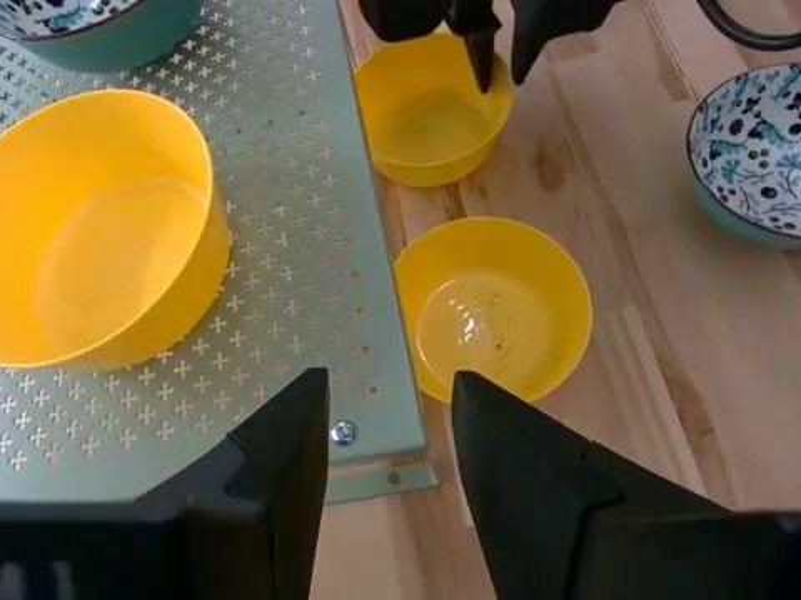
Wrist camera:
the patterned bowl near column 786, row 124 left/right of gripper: Right
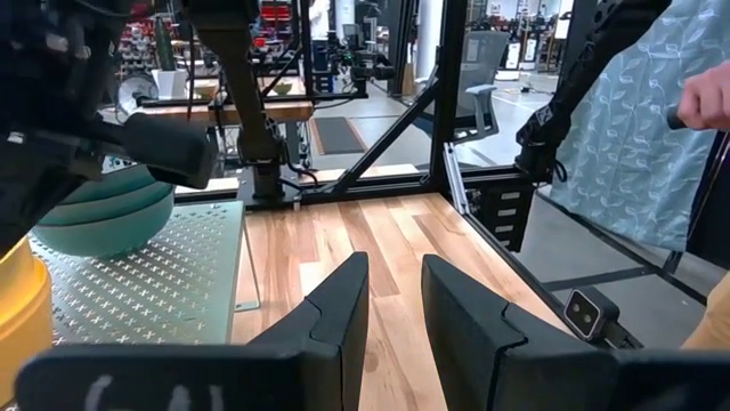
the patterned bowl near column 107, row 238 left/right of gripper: Left
